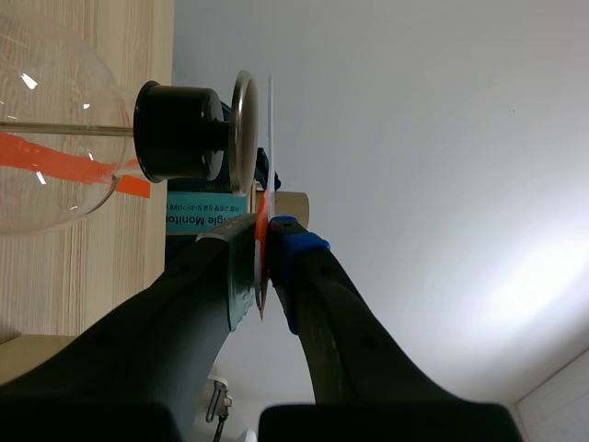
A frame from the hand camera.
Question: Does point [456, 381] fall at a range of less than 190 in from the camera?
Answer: yes

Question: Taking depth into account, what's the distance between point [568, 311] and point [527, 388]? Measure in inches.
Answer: 33.6 in

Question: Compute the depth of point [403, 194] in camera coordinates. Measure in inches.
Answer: 44.8 in

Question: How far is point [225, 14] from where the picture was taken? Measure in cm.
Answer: 78.5 cm

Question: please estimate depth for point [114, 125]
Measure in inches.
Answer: 4.9 in

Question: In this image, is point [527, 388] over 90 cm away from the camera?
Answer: yes

